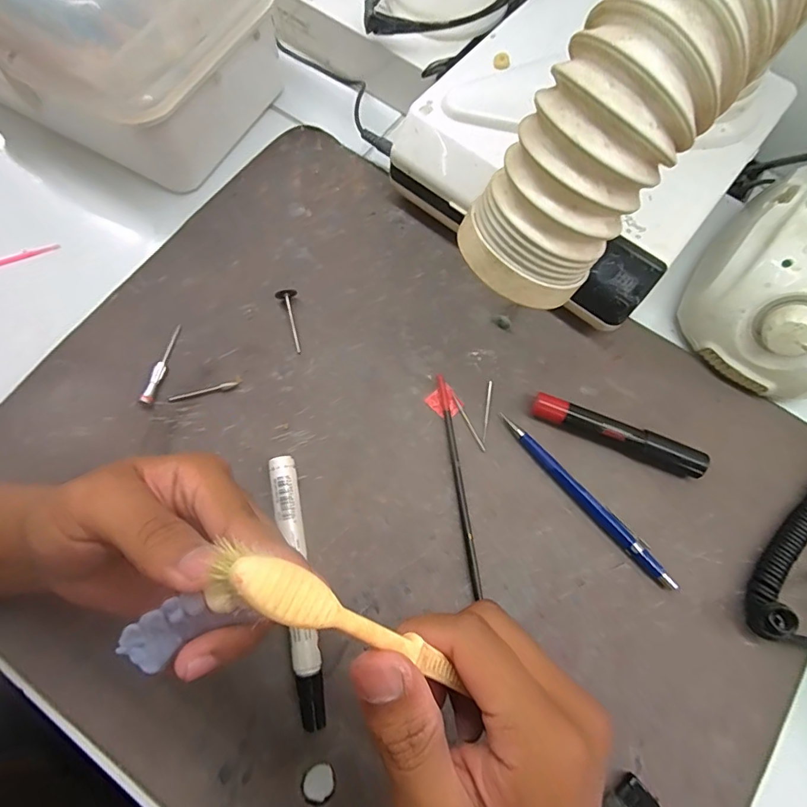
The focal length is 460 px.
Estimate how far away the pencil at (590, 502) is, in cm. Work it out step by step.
Opposite edges: (502, 416), (676, 590)
Physical size parallel to the image plane ≈ 15.2 cm
Apparent size = √((676 − 502)² + (590 − 416)²) = 246 px
Distance from the camera = focal length × physical size / apparent size = 460 × 15.2 / 246 = 28.4 cm
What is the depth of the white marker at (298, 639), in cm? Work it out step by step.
Opposite edges: (278, 457), (315, 731)
Physical size parallel to the image plane ≈ 15.7 cm
Apparent size = √((315 − 278)² + (731 − 457)²) = 276 px
Distance from the camera = focal length × physical size / apparent size = 460 × 15.7 / 276 = 26.2 cm
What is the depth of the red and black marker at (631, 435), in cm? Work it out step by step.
Opposite edges: (532, 400), (707, 470)
Physical size parallel to the image plane ≈ 11.9 cm
Apparent size = √((707 − 532)² + (470 − 400)²) = 188 px
Distance from the camera = focal length × physical size / apparent size = 460 × 11.9 / 188 = 29.1 cm
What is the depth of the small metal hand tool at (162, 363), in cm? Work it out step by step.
Opposite edges: (179, 325), (144, 406)
Physical size parallel to the image plane ≈ 5.8 cm
Apparent size = √((179 − 144)² + (406 − 325)²) = 88 px
Distance from the camera = focal length × physical size / apparent size = 460 × 5.8 / 88 = 30.3 cm
